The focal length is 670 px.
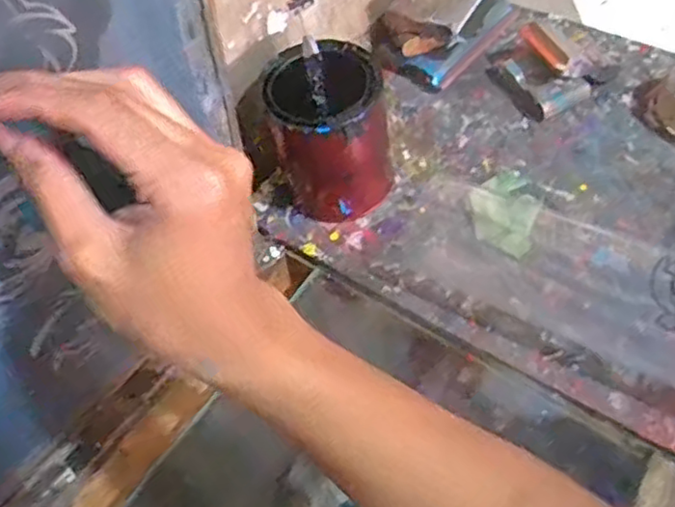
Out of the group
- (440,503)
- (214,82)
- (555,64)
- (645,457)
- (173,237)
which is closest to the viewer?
(173,237)

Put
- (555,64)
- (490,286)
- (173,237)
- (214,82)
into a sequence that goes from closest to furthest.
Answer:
1. (173,237)
2. (214,82)
3. (490,286)
4. (555,64)

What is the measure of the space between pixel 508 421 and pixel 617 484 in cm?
8.8

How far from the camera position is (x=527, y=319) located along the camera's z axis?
0.562 metres

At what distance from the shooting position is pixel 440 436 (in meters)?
0.337

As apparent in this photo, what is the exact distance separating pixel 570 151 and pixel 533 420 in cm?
27.8

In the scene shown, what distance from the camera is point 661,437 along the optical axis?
1.643 feet

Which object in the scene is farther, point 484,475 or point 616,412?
point 616,412

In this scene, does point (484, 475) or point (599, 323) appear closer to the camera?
point (484, 475)

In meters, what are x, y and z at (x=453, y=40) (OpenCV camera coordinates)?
(0.125, -0.227, 0.685)

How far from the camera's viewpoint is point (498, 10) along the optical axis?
29.59 inches

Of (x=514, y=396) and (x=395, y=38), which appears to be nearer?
(x=514, y=396)

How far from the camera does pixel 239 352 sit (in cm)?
29.3

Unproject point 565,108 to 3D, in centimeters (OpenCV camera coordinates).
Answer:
(23.9, -15.1, 66.9)

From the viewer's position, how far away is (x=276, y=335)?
0.302m

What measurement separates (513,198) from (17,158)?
0.461 meters

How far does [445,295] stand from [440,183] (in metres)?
0.120

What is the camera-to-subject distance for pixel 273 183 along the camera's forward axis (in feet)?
2.168

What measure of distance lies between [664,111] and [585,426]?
1.088 feet

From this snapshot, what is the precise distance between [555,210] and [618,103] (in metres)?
0.147

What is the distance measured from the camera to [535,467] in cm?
36.3

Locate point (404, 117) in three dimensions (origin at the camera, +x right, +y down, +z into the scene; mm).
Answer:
(74, -147, 707)

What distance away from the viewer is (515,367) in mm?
548
